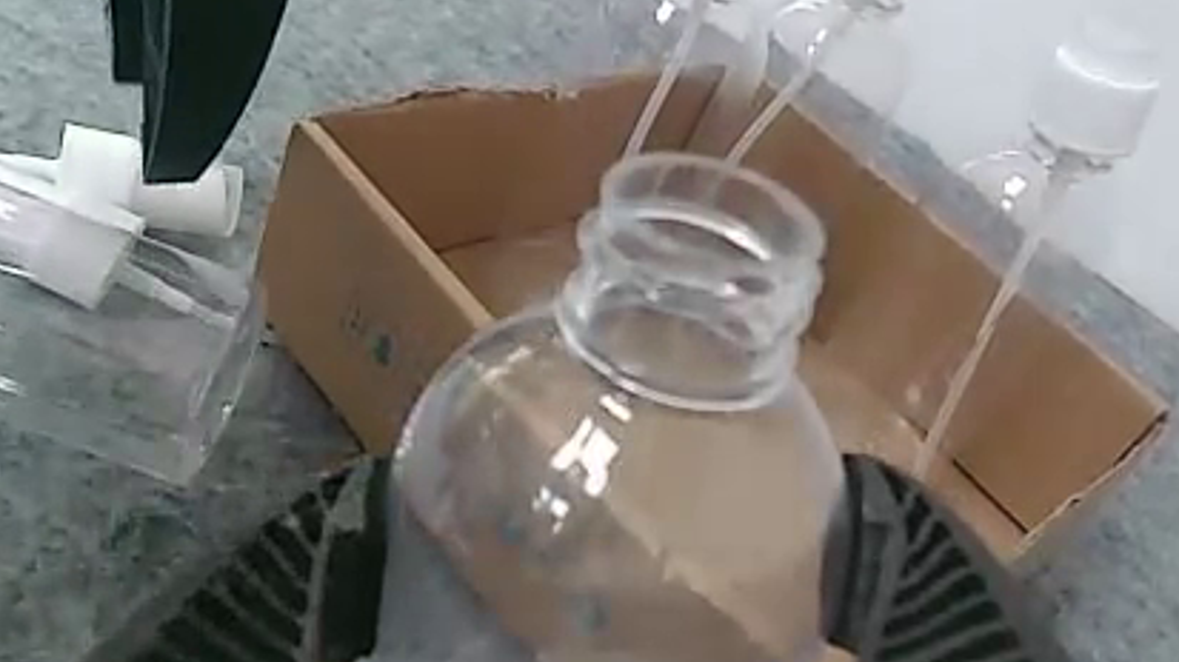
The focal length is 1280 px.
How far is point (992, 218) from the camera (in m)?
0.29
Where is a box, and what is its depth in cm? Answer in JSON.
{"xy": [472, 175], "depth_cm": 32.8}
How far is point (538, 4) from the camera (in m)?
0.48
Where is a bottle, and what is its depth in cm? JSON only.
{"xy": [618, 480], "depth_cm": 12.0}
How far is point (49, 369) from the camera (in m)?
0.27
